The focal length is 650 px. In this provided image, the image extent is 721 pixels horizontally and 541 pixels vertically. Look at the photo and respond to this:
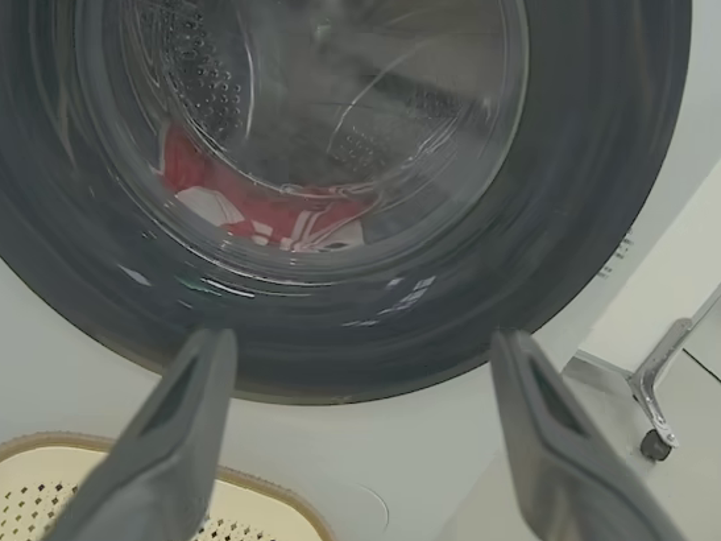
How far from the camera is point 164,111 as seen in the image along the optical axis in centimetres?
50.1

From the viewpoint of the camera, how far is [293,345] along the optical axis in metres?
0.47

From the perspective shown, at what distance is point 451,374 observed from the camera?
0.48 m

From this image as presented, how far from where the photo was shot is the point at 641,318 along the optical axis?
1.22 metres

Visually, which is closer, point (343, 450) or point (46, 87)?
point (46, 87)

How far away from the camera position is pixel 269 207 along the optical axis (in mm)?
523

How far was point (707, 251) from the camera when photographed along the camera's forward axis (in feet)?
3.73

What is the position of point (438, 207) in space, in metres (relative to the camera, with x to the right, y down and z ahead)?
(0.059, -0.046, 0.494)

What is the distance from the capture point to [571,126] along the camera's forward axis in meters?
0.42

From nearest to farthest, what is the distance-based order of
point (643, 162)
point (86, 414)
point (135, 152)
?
point (643, 162) → point (135, 152) → point (86, 414)

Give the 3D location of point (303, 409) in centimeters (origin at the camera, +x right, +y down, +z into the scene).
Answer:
(-4.8, 12.0, 55.1)

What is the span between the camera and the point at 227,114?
0.51 m

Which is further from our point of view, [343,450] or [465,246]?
[343,450]

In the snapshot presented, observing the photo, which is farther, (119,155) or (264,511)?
(264,511)

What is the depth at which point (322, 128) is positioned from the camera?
50.6cm

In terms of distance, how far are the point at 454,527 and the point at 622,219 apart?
20.99 inches

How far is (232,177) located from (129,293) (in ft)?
0.42

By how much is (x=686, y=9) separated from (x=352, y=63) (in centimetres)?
22.3

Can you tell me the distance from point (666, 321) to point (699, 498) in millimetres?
327

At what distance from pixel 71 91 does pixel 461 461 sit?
43.3cm

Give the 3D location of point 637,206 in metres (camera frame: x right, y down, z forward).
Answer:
(0.179, -0.041, 0.415)

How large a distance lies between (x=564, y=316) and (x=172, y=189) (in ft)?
1.05

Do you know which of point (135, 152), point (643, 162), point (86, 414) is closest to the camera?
point (643, 162)
